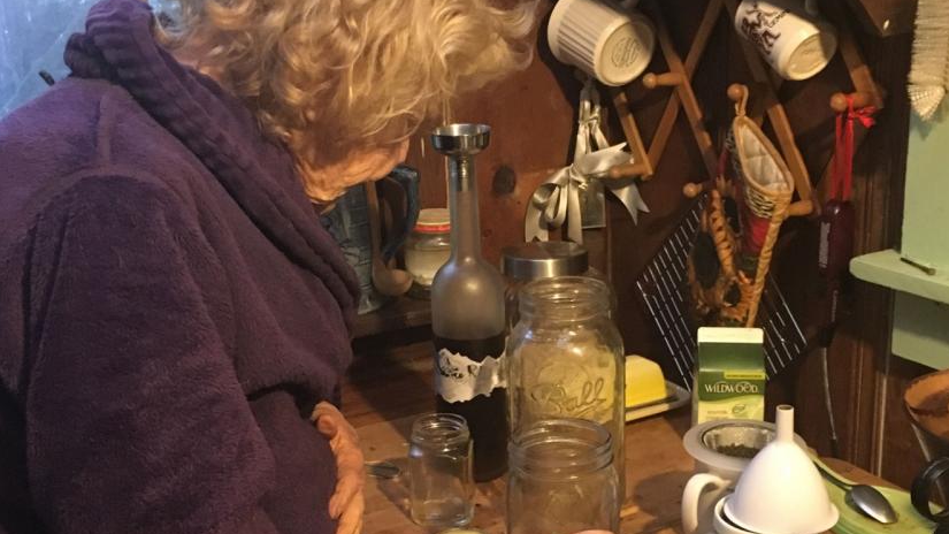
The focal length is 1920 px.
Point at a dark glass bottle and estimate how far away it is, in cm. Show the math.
Position in the image: (468, 310)
Opposite edges: (457, 123), (481, 480)
Size in the image = √((481 - 457)² + (480 - 123)²) = 358 px
Real size ≈ 34.2 cm
Distance = focal length × real size / size in the image = 1920 × 34.2 / 358 = 183.4 cm
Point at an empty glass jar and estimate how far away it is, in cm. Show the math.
Position in the image: (567, 359)
Opposite edges: (551, 279), (622, 495)
Size in the image = √((622 - 551)² + (495 - 279)²) = 227 px
Real size ≈ 21.1 cm
Distance = focal length × real size / size in the image = 1920 × 21.1 / 227 = 178.5 cm
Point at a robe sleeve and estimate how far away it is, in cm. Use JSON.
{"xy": [192, 491], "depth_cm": 128.1}
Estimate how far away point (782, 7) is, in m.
1.81
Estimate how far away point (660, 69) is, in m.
2.08
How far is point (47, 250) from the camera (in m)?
1.28
